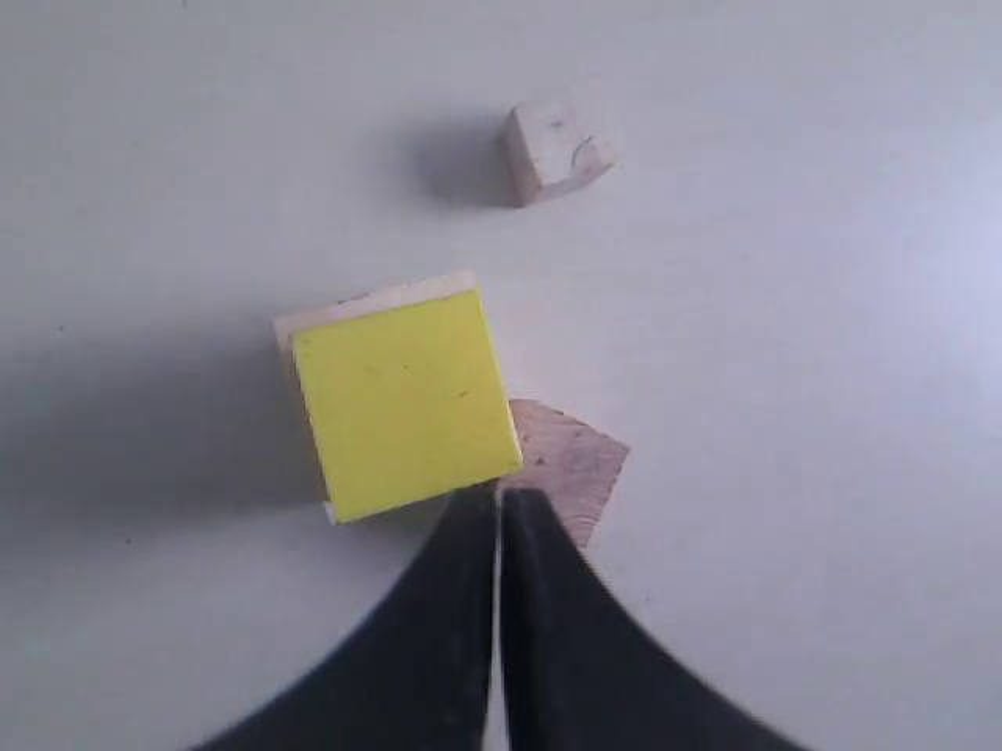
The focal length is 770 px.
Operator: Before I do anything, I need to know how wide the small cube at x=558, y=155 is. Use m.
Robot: 0.05m.
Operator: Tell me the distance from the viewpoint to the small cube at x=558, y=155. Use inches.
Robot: 14in.
